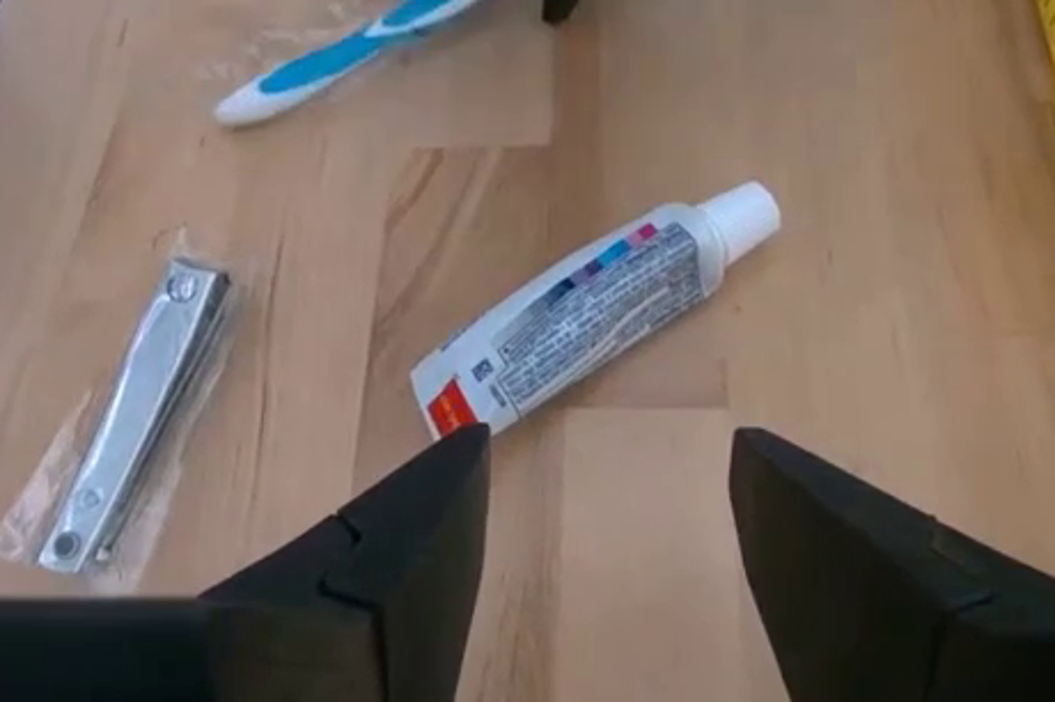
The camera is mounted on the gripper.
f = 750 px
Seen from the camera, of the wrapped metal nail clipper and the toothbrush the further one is the toothbrush.
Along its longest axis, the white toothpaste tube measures 4 inches.
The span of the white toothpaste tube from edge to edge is 1 inch.
